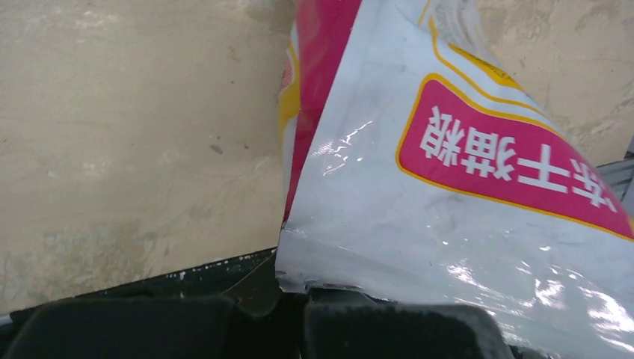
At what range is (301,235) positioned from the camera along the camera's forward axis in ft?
0.330

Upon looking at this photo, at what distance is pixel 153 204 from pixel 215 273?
0.379 feet

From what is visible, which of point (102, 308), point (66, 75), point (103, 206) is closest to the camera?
point (102, 308)

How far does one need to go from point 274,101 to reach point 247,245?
178mm

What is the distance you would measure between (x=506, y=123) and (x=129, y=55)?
0.292 m

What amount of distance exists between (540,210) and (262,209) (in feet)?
1.014

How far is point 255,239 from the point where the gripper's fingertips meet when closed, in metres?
0.260

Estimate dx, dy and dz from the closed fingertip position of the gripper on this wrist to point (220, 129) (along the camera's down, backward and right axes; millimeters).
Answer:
(-78, -174, -94)

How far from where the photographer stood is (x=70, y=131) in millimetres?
282

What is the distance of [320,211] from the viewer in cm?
10.2

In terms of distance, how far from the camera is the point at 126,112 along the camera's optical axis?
11.40 inches

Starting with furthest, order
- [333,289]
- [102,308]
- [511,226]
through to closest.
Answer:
[511,226], [333,289], [102,308]

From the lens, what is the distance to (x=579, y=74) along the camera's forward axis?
442 mm

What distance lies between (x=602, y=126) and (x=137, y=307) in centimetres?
67.1

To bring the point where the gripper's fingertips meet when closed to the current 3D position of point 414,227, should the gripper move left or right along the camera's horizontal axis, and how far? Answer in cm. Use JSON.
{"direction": "right", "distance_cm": 3.8}

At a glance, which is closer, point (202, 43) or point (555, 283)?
point (555, 283)

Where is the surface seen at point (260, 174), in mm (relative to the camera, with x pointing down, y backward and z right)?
(-9, -358, -68)

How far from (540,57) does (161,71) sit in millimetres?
445

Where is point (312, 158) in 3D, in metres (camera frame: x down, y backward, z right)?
(-0.008, -0.106, -0.003)

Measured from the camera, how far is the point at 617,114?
504mm

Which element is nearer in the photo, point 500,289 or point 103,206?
point 500,289

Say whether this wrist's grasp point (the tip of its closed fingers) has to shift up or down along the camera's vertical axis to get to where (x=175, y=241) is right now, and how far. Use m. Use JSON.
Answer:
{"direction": "down", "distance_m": 0.043}

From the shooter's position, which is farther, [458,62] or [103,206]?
[103,206]

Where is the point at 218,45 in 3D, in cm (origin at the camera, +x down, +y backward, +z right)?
(-12.4, -28.9, -9.4)

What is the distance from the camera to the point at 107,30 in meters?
0.259

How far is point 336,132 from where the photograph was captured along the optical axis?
109 mm

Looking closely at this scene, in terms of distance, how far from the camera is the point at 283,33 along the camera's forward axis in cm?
30.2
